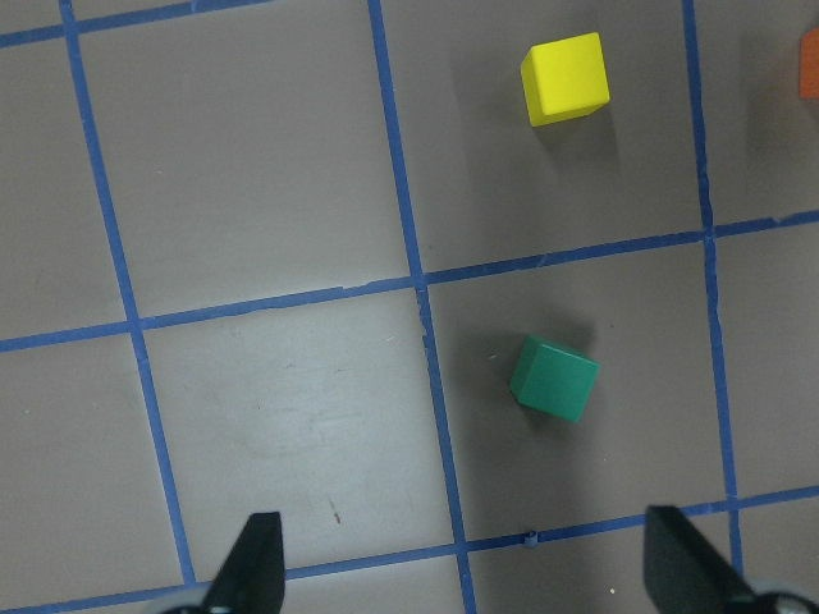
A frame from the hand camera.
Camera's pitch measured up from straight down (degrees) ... 7 deg
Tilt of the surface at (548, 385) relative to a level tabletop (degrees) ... 1 deg
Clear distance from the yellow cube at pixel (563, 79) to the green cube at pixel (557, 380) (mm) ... 159 mm
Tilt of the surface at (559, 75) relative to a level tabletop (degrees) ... 1 deg
